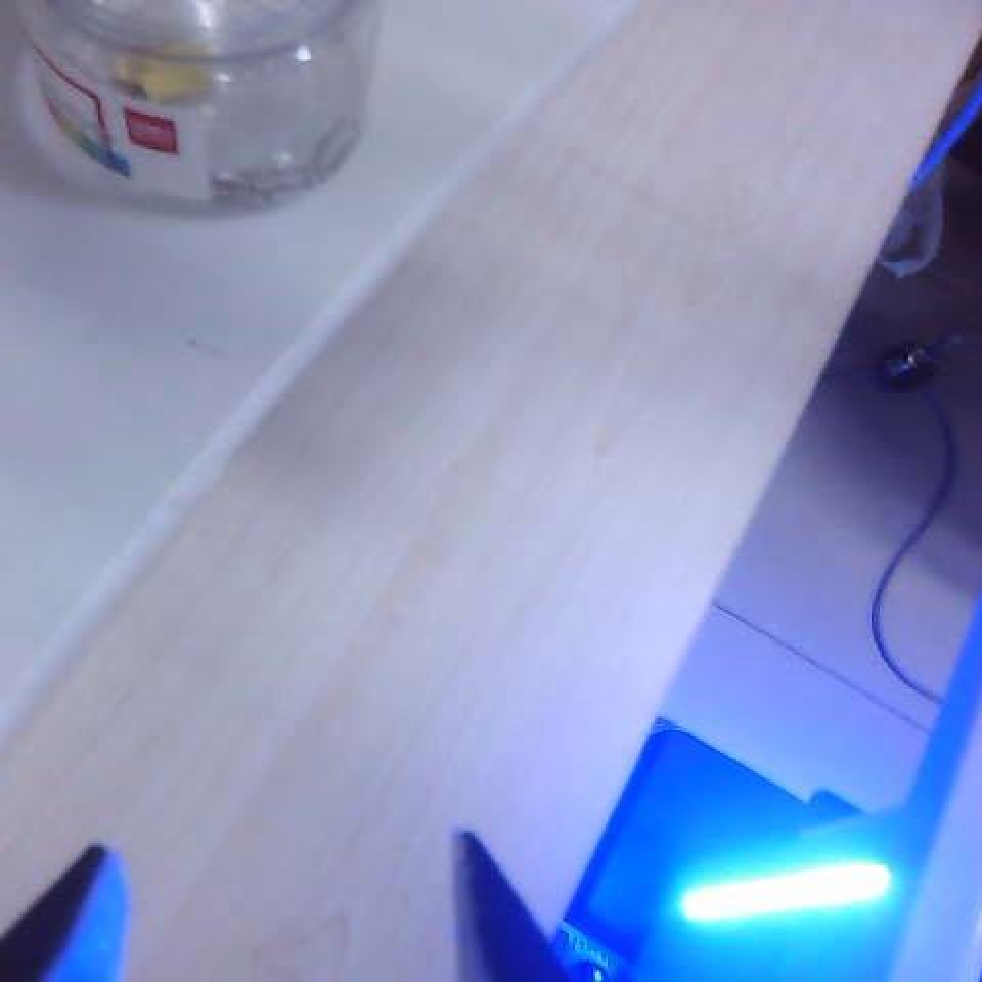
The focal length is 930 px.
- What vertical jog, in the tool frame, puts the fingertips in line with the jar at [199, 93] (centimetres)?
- You'd move 5.2 cm up.
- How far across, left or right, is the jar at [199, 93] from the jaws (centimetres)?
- Around 4.0 cm to the left.
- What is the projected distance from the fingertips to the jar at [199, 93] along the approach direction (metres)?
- About 0.204 m, forward only.
